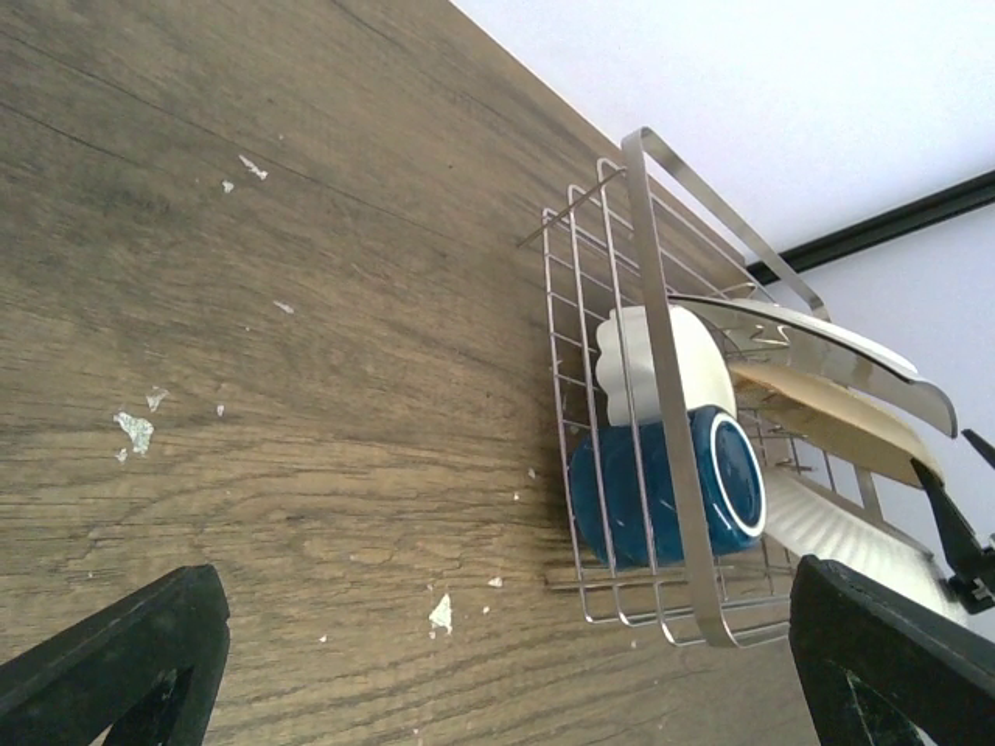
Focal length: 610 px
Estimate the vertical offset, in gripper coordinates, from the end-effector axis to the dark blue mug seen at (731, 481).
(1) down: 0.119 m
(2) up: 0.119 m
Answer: (1)
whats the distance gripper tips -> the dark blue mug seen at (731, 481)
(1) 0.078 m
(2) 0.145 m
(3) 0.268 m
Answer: (3)
